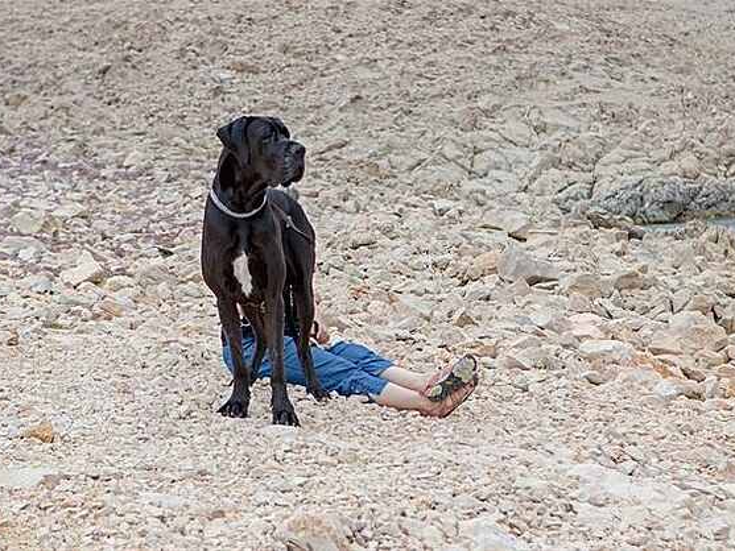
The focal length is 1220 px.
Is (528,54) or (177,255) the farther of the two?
(528,54)

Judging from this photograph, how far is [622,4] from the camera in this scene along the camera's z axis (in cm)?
1766

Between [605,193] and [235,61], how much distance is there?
194 inches

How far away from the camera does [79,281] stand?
785cm

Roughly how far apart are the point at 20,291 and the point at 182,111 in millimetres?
6436

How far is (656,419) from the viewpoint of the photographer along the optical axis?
17.0ft

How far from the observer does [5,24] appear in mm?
15829

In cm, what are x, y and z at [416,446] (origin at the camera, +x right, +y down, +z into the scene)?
(19, 66, 470)

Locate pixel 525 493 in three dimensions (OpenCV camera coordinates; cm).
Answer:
(53, 73, 409)

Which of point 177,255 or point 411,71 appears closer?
point 177,255

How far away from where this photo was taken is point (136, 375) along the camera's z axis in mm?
5651

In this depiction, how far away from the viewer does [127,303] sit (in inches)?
289

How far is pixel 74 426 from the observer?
488 centimetres

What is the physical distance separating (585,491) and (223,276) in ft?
5.73

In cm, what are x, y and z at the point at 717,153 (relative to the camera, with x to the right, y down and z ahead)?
(378, -132, 1314)

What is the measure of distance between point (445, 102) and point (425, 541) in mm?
10426

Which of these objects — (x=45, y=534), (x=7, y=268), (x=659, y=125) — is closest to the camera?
(x=45, y=534)

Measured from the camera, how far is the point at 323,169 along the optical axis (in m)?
12.1

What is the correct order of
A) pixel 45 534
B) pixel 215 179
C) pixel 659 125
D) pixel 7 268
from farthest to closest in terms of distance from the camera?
1. pixel 659 125
2. pixel 7 268
3. pixel 215 179
4. pixel 45 534

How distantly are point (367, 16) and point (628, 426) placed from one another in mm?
11333

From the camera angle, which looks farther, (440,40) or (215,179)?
(440,40)

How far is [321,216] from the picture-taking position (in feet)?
34.6

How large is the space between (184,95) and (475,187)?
12.9 feet
